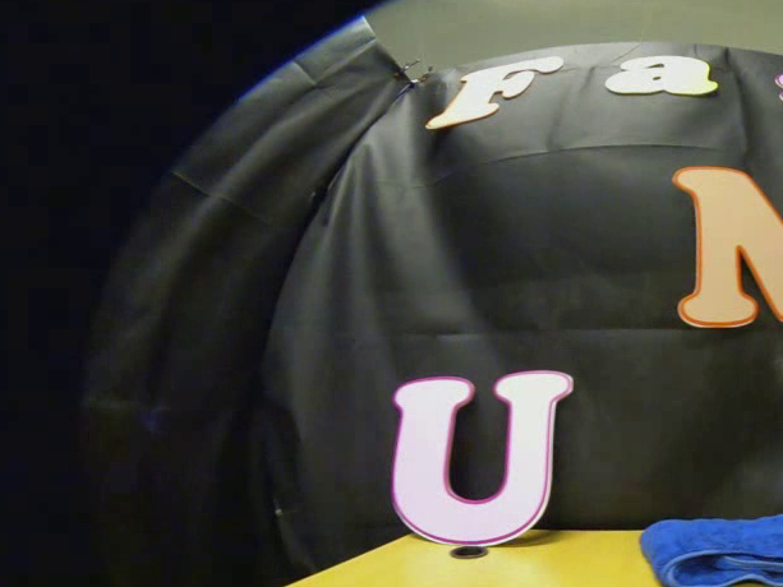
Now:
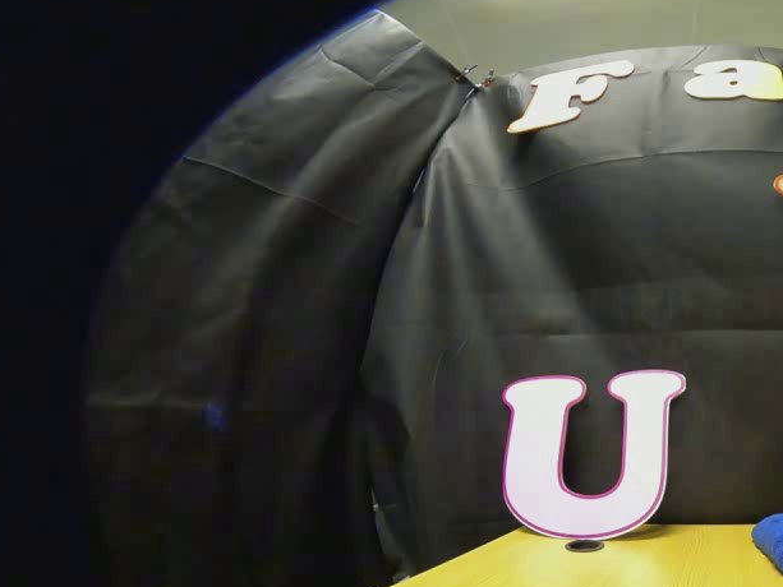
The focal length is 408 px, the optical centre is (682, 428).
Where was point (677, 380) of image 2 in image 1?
[564, 382]
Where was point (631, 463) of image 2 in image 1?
[515, 468]
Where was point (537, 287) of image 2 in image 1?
[432, 286]
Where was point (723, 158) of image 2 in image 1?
[627, 153]
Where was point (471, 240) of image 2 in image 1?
[374, 237]
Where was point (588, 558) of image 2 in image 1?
[473, 565]
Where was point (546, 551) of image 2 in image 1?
[432, 558]
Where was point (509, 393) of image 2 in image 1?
[399, 395]
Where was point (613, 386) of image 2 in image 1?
[500, 387]
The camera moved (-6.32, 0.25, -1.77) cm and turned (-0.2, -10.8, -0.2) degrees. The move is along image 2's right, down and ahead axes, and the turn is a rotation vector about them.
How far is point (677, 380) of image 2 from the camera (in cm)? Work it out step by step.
Match in image 1: (564, 382)
Lens distortion: too large to triangulate
Depth by eye ~ 70.2 cm
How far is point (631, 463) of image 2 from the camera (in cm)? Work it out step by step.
Match in image 1: (515, 468)
Lens distortion: too large to triangulate
Depth by eye ~ 66.4 cm
